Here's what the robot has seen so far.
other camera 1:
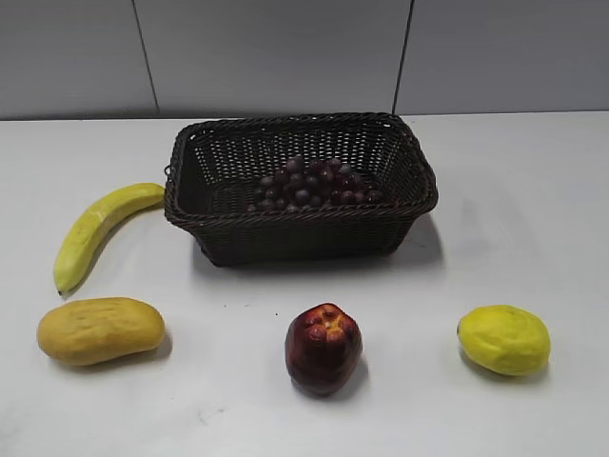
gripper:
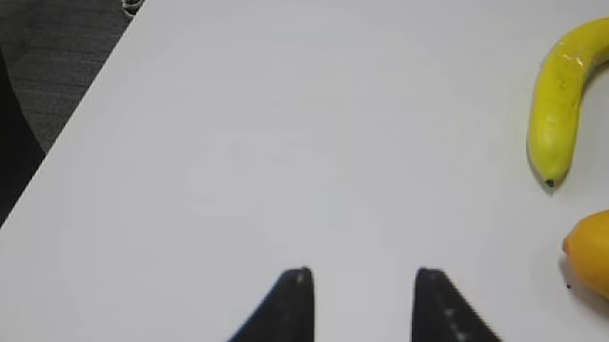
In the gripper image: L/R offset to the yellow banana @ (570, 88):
Right: 5.5 inches
